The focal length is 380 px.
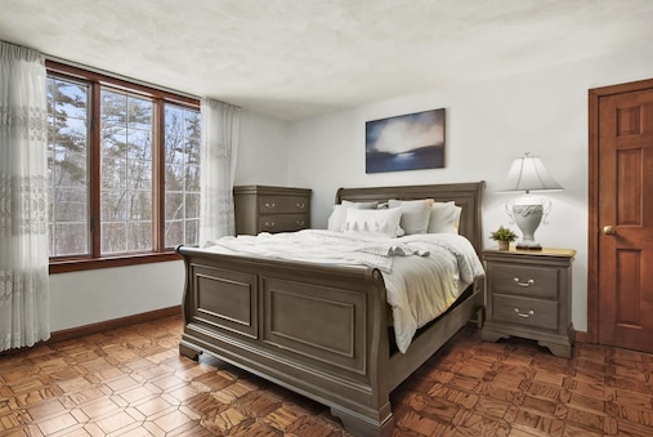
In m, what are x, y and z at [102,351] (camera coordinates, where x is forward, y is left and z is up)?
(2.94, 1.80, -1.07)

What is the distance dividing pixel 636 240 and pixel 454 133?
1.77 meters

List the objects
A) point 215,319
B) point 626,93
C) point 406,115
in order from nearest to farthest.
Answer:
point 215,319, point 626,93, point 406,115

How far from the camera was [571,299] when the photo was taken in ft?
10.3

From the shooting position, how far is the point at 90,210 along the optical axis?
11.2 feet

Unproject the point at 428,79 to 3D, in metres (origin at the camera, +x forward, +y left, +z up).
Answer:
(3.80, -0.99, 1.37)

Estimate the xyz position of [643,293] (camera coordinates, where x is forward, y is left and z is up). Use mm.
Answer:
(3154, -2466, -584)

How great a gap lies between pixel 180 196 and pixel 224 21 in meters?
2.21

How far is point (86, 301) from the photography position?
331cm

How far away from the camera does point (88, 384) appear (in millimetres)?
2373

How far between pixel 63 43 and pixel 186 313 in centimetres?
229

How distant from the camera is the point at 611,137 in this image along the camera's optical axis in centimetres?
326

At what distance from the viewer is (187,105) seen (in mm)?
4208

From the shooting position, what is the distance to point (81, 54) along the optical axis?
119 inches

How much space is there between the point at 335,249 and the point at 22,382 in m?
2.24

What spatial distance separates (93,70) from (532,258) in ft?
13.5

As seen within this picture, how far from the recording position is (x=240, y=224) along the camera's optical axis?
15.1 ft

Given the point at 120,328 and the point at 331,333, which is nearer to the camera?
the point at 331,333

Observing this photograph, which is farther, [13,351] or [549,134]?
[549,134]

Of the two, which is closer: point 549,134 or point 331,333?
point 331,333

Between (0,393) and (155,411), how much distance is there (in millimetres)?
1059

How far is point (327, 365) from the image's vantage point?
210 centimetres

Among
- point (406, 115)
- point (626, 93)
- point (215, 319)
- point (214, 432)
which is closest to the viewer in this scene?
point (214, 432)
